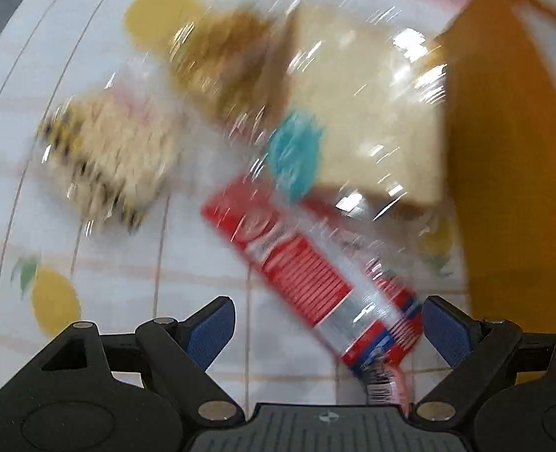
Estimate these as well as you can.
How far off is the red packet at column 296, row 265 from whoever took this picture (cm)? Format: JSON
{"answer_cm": 19}
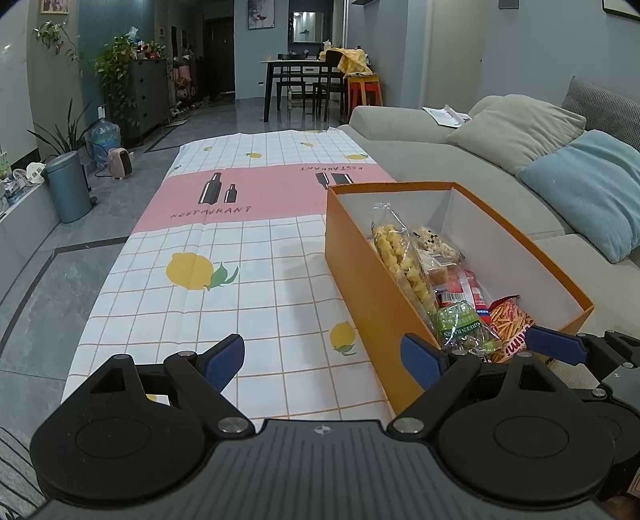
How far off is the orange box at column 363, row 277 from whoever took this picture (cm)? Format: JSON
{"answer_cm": 28}
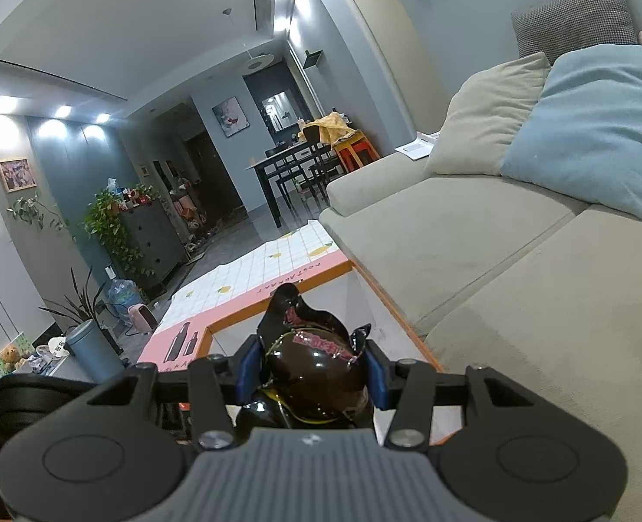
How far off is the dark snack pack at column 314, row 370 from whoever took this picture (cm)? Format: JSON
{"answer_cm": 11}
